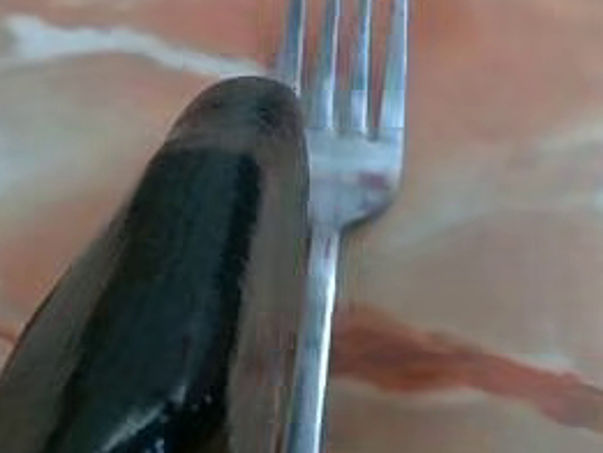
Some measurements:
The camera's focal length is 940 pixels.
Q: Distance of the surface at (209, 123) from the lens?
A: That's 3 in.
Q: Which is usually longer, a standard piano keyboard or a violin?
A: A standard piano keyboard is longer than a violin.
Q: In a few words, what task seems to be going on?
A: Reaching for a fork
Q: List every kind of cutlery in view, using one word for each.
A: Fork
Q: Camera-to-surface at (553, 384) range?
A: Estimated at 5 in.
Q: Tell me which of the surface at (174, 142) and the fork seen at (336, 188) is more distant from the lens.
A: The fork seen at (336, 188), it's more distant.
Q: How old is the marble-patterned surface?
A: I can't tell the age of the surface from the photo.
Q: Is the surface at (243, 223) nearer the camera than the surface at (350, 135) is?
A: Yes
